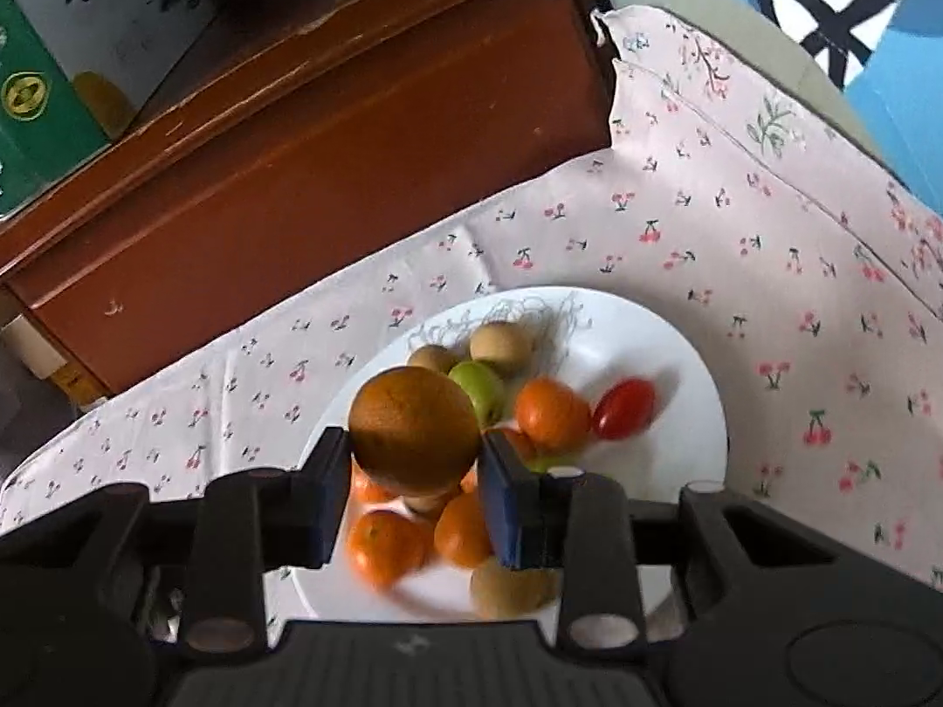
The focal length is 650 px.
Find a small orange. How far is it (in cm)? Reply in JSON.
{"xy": [552, 415], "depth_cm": 26.0}
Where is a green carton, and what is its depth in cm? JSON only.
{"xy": [33, 1], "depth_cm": 30.7}
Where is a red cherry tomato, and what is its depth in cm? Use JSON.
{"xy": [625, 411], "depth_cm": 25.7}
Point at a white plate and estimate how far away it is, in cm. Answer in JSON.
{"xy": [595, 339], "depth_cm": 30.4}
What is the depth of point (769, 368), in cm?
25.6
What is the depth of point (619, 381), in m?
0.27
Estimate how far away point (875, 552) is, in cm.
17.5
